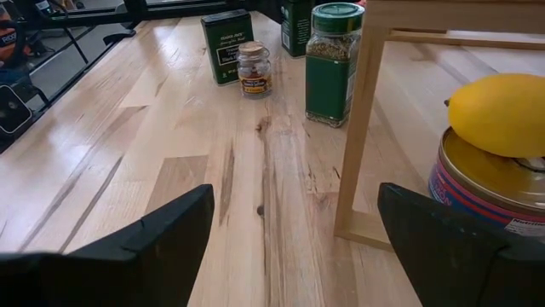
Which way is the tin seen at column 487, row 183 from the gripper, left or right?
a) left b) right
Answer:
b
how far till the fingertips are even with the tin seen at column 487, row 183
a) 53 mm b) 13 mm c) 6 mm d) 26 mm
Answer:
a
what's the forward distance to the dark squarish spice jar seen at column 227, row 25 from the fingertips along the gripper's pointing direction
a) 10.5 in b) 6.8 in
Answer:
a
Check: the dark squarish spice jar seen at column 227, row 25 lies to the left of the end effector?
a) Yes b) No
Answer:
a
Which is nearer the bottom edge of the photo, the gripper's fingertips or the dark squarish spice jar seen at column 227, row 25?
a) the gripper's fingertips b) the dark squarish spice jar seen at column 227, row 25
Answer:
a
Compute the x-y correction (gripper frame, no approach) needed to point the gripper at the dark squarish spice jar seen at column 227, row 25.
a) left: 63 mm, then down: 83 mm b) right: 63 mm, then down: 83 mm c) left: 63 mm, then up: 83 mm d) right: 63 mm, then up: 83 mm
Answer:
c
